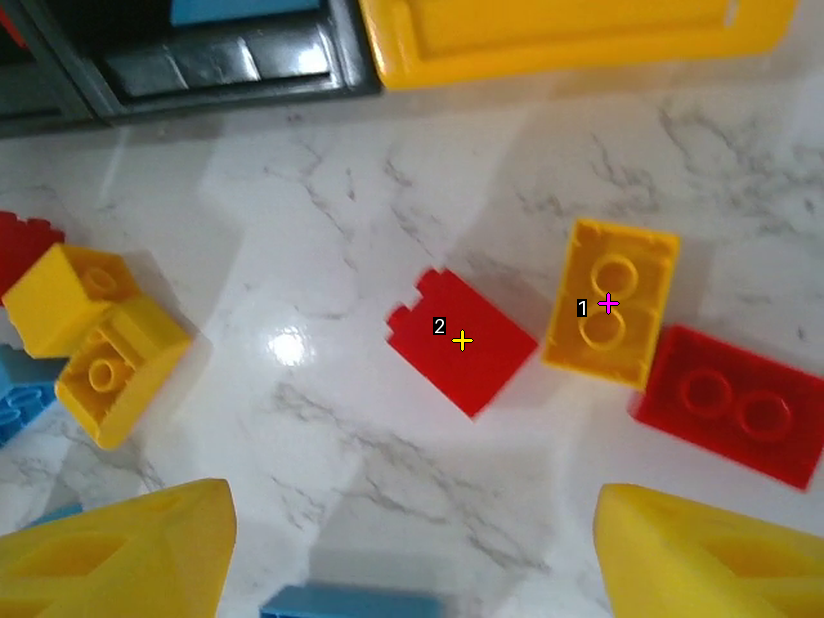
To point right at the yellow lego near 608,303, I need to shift 60 millimetres to the right and 8 millimetres up.
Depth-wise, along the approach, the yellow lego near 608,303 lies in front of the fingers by 77 millimetres.
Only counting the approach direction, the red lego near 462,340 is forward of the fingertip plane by 72 millimetres.
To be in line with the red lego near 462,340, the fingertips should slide 15 millimetres to the right.
